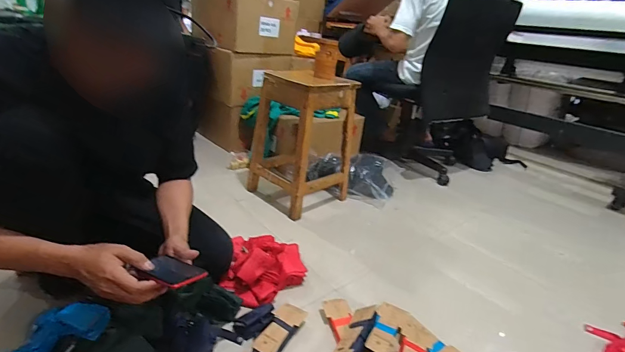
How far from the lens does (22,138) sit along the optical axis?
64.6 cm

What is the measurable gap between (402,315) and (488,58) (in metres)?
1.58

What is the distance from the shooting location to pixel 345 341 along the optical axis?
747 millimetres

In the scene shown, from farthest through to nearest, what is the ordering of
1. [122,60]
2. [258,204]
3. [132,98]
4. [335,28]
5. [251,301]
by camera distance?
[335,28] → [258,204] → [251,301] → [132,98] → [122,60]

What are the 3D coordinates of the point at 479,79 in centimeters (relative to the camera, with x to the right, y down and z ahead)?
(93.8, -54.3, 188.9)

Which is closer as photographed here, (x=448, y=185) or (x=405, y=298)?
(x=405, y=298)

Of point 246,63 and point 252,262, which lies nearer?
point 252,262

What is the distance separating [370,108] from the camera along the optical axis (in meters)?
2.20

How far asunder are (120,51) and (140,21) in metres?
0.08

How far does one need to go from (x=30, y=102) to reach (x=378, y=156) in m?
1.35

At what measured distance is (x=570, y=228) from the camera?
1.84 m

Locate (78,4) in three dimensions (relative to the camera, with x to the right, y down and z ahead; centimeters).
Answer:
(-40.9, -30.0, 58.3)

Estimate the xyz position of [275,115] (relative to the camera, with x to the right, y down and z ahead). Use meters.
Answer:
(-0.190, -0.315, 1.746)

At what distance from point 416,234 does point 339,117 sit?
749 mm

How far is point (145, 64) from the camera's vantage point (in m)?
0.76

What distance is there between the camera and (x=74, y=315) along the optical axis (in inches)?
27.11

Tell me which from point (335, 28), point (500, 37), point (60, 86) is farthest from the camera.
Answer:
point (335, 28)

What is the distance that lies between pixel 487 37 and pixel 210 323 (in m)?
1.85

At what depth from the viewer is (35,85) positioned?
2.066ft

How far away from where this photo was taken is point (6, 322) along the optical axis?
824 millimetres

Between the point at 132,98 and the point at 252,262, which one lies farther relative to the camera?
the point at 252,262

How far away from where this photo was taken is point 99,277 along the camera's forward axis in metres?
0.57

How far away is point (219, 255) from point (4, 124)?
0.54 metres
